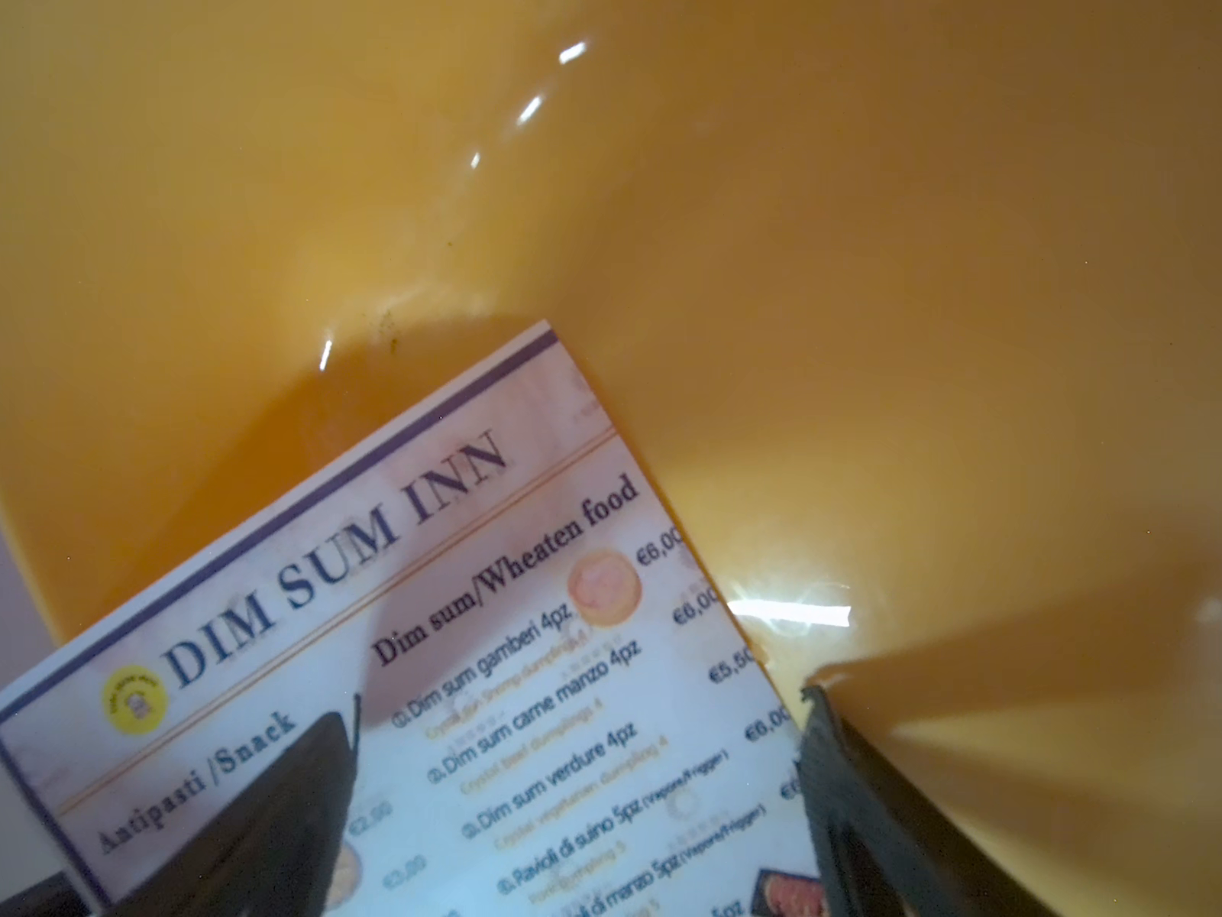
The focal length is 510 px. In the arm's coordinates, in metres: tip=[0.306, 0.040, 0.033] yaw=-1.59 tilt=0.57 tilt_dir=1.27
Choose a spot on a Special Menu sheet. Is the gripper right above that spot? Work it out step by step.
Special Menu sheet: pixel (476, 581)
Where the gripper would land: (586, 729)
Gap right in the picture: about -0.023 m
Gap up in the picture: about 0.025 m
Picture right, in the arm's axes = (cos(yaw), sin(yaw)) = (cos(-1.59), sin(-1.59)) = (-0.019, -1.000)
Picture up, in the arm's axes = (-sin(yaw), cos(yaw)) = (1.000, -0.019)
Move = gap right * picture right + gap up * picture up = -0.023 * (-0.019, -1.000) + 0.025 * (1.000, -0.019) = (0.025, 0.023) m
Target = tip + move = (0.306, 0.040) + (0.025, 0.023) = (0.331, 0.063) m
Distance to move = sqrt(0.025^2 + 0.023^2) = 0.034 m
Lined up (within 0.02 m)? 0.034 >= 0.02, so no
